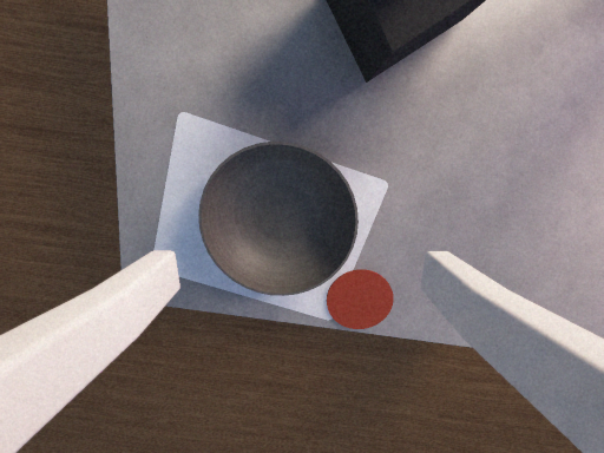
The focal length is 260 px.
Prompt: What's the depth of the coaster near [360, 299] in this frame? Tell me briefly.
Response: 36.9 centimeters or so.

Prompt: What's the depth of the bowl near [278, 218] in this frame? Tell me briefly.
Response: 33.8 centimeters or so.

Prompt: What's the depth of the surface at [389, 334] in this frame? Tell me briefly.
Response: 39.1 centimeters or so.

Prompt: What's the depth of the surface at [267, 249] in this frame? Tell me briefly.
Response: 34.6 centimeters or so.

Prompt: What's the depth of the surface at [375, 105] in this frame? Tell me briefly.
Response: 30.3 centimeters or so.

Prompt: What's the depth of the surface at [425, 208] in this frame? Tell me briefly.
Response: 33.6 centimeters or so.

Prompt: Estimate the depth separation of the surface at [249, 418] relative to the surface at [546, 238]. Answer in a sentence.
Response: My estimate is 126.0 centimeters.

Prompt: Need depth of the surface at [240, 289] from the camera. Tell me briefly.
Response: Roughly 37.2 centimeters.

